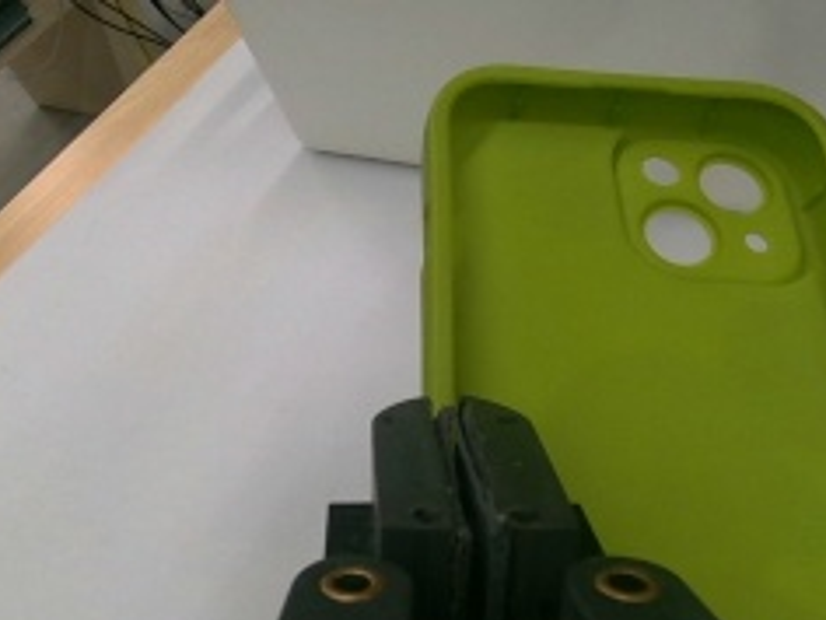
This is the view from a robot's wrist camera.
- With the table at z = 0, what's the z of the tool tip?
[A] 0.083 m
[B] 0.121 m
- B
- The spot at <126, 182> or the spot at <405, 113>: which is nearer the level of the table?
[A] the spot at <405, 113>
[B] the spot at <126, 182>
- B
